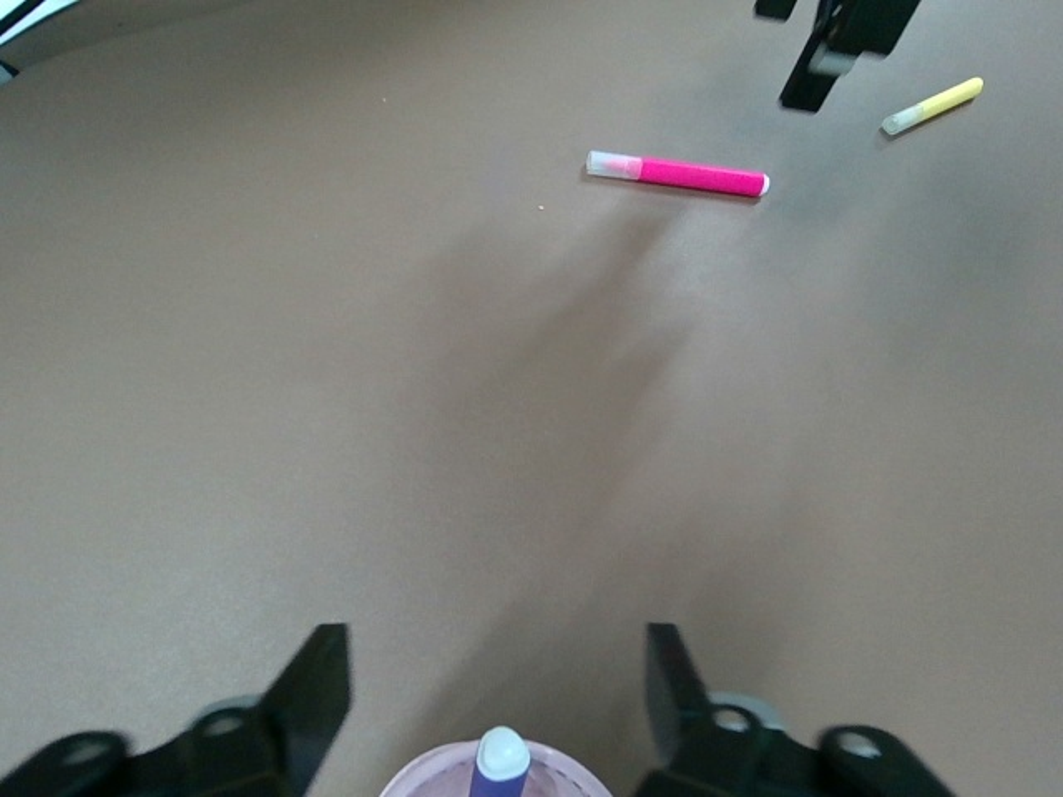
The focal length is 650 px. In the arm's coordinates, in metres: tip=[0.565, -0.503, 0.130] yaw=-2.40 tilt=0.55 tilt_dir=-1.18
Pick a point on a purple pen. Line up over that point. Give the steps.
Purple pen: at (504, 756)
Going straight down, the gripper lands at: (454, 669)
Error right in the picture ≈ 0.008 m
Error up in the picture ≈ -0.027 m
Picture right, in the arm's axes = (cos(yaw), sin(yaw)) = (cos(-2.40), sin(-2.40)) = (-0.737, -0.675)
Picture up, in the arm's axes = (-sin(yaw), cos(yaw)) = (0.675, -0.737)
Move = error right * picture right + error up * picture up = 0.008 * (-0.737, -0.675) + (-0.027) * (0.675, -0.737) = (-0.024, 0.014) m
Goal = tip + move = (0.565, -0.503) + (-0.024, 0.014) = (0.541, -0.489) m
Distance to move = sqrt((-0.024)^2 + 0.014^2) = 0.028 m
Lined up to begin with (within 0.02 m)? 0.028 >= 0.02, so no
